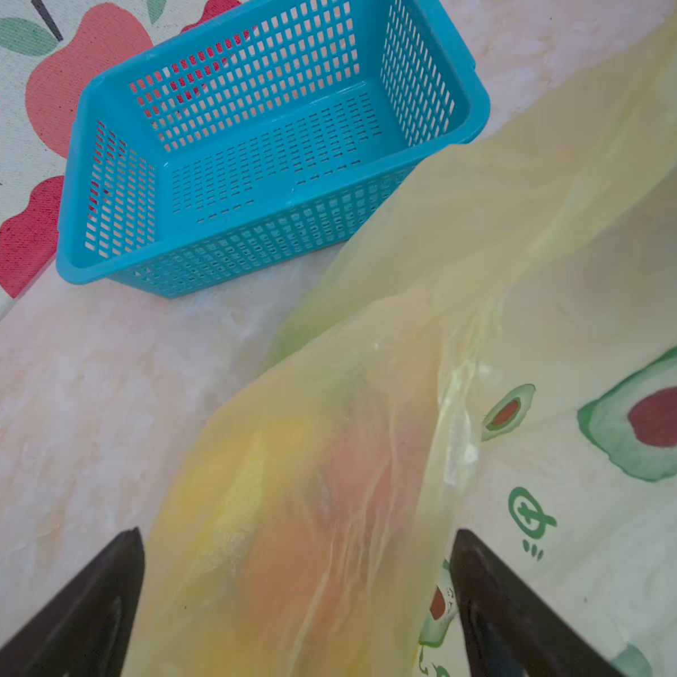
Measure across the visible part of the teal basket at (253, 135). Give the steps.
True size ≈ 35.5 cm
Opposite edges: (62, 200), (473, 61)
Size in the image = √((473 - 62)² + (200 - 61)²) = 434 px
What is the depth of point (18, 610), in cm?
32.4
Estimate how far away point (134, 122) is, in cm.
44.5
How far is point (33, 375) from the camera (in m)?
0.423
